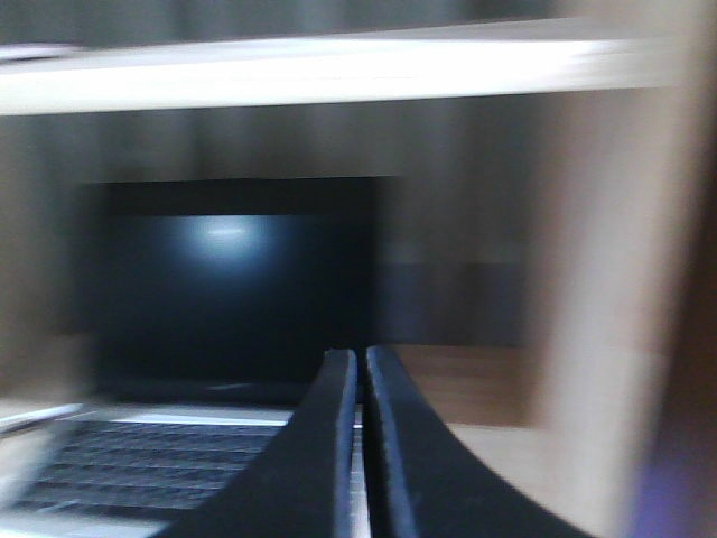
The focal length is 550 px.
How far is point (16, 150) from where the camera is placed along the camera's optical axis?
63.3cm

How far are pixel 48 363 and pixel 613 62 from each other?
25.93 inches

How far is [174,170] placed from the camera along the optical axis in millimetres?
649

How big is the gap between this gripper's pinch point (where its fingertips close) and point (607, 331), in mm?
181

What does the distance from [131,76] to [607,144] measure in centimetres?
22.3

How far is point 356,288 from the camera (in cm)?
52.6

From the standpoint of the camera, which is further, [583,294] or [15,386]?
[15,386]

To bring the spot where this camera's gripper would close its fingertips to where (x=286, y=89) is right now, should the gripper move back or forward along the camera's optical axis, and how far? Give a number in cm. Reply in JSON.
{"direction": "forward", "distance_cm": 11.8}

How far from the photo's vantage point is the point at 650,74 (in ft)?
0.793

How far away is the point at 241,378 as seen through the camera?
542mm

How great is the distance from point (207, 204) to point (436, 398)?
0.964 feet

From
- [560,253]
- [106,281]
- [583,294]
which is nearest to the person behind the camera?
[583,294]

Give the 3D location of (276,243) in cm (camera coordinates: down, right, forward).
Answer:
(-0.9, -8.6, 53.5)

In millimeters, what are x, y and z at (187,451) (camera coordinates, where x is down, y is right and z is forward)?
(170, -153, 481)

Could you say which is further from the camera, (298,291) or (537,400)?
(298,291)

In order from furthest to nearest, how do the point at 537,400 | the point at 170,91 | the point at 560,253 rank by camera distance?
the point at 537,400, the point at 560,253, the point at 170,91

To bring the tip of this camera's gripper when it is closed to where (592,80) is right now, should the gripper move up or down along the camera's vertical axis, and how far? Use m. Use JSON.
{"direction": "up", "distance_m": 0.098}

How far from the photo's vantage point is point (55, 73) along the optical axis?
0.247 meters

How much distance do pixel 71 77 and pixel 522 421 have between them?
1.426 feet

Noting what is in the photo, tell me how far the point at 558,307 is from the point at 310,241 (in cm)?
25.2

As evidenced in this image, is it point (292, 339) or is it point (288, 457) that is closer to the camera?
point (288, 457)

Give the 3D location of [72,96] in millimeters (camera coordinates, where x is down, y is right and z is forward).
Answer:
(-70, -132, 250)

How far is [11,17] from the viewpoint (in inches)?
23.96

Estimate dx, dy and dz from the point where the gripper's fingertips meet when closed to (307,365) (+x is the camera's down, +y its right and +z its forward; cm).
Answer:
(7.8, -5.5, 41.3)

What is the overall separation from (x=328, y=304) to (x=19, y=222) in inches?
15.80

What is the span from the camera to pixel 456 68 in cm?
24.6

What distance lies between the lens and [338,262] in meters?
0.528
